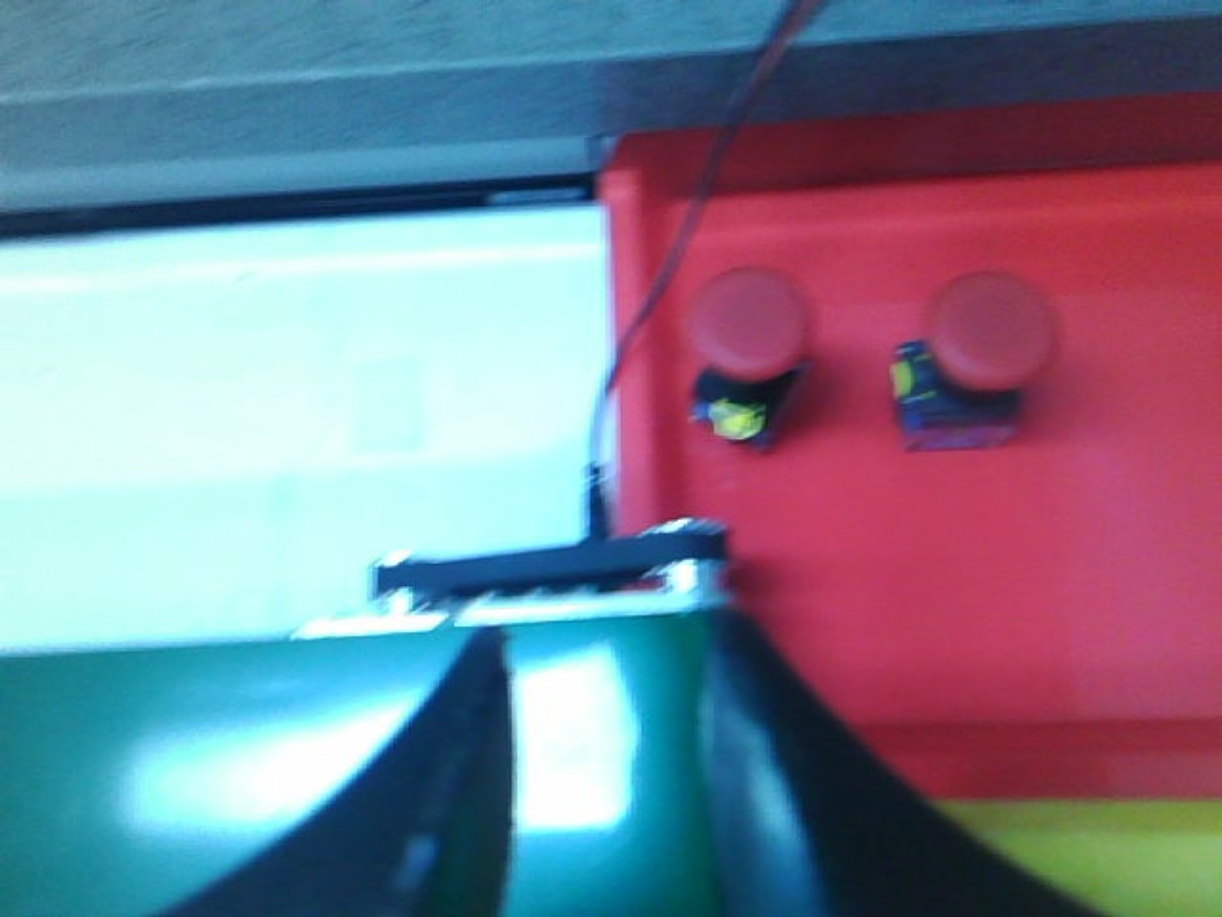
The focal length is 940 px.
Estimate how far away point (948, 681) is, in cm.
31.9
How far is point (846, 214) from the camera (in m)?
0.38
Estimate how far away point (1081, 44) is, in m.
0.30
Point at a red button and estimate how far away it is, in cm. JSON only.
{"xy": [990, 325], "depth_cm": 27.9}
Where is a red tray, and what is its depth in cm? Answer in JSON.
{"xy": [1003, 610], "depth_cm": 32.5}
